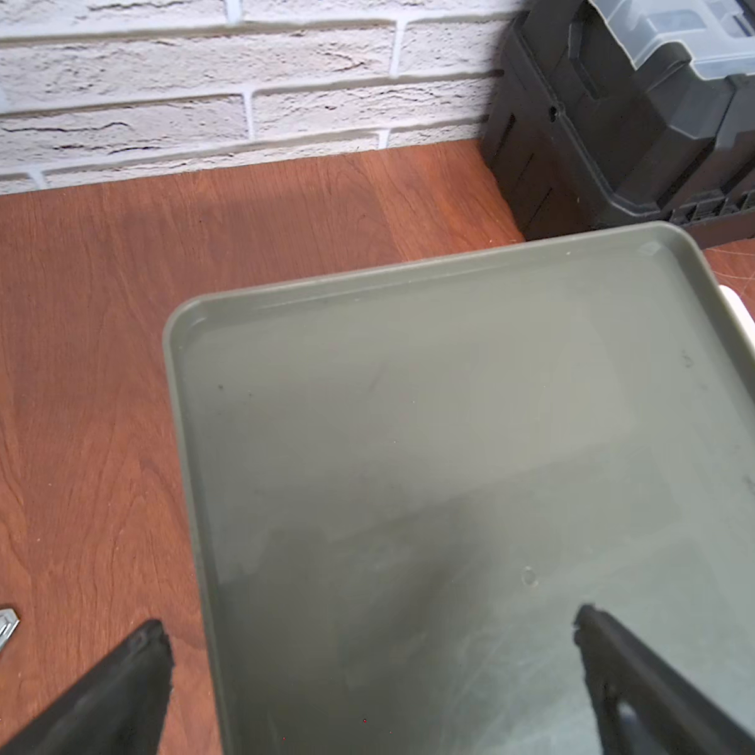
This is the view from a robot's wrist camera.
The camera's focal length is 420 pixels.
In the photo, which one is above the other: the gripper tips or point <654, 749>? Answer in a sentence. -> In the photo, the gripper tips are above point <654, 749>.
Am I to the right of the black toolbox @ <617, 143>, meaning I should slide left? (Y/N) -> N.
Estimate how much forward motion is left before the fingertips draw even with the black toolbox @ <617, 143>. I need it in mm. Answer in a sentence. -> In the pointing direction, the distance still to close between the jaws and the black toolbox @ <617, 143> is 294mm.
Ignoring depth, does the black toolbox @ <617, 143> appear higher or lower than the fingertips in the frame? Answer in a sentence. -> The black toolbox @ <617, 143> is higher in the frame.
